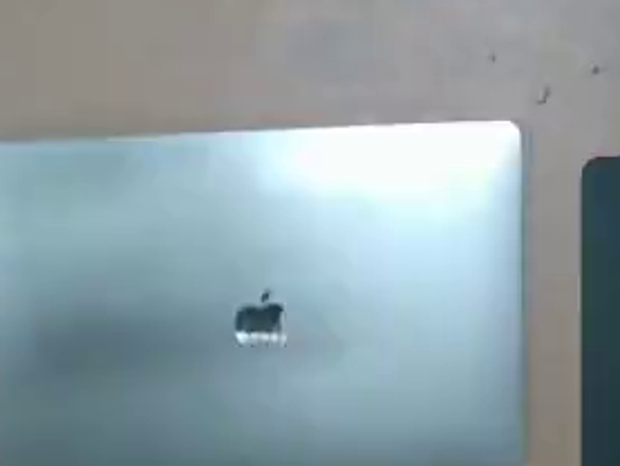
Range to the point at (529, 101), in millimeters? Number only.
490
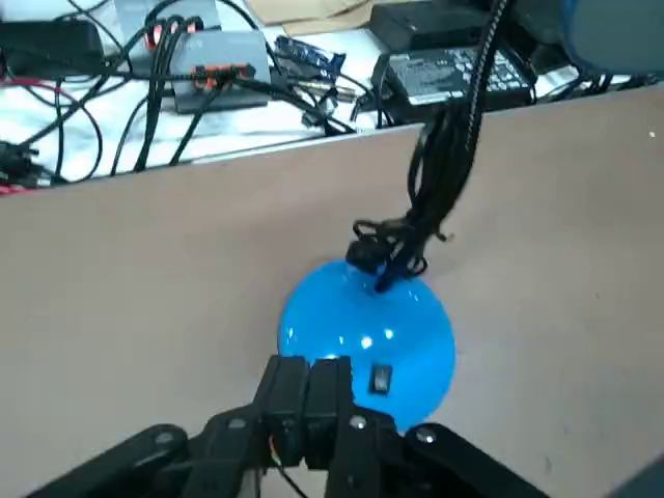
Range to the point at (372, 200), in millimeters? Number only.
381
